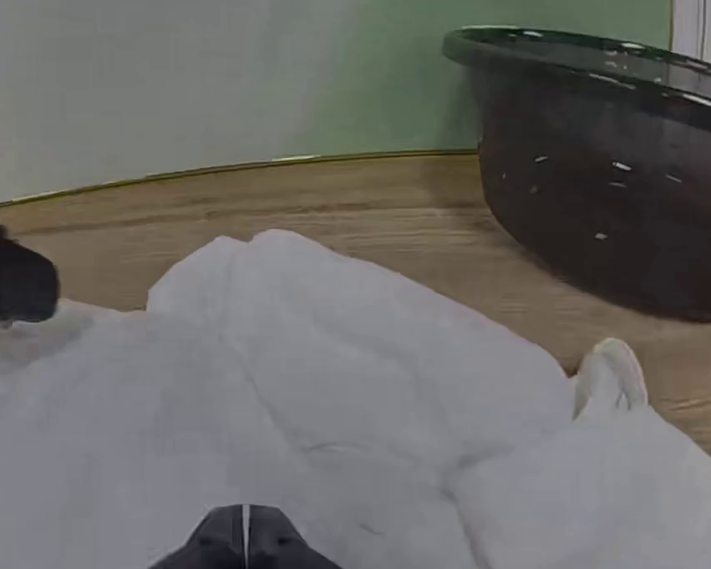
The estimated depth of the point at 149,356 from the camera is 9 in.
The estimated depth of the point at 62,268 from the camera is 14 in.
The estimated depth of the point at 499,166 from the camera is 14 in.
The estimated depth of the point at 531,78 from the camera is 10 in.
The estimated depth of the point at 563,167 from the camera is 11 in.
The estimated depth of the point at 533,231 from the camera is 13 in.
